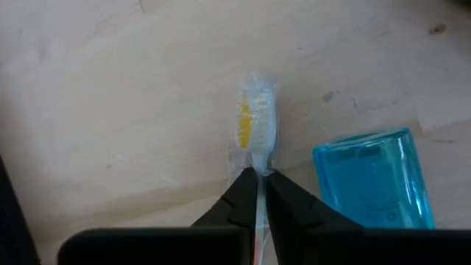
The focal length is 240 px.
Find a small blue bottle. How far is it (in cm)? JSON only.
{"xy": [373, 191], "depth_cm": 7.8}
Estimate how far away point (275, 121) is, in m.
0.097
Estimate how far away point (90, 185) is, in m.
0.122
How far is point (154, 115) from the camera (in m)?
0.110
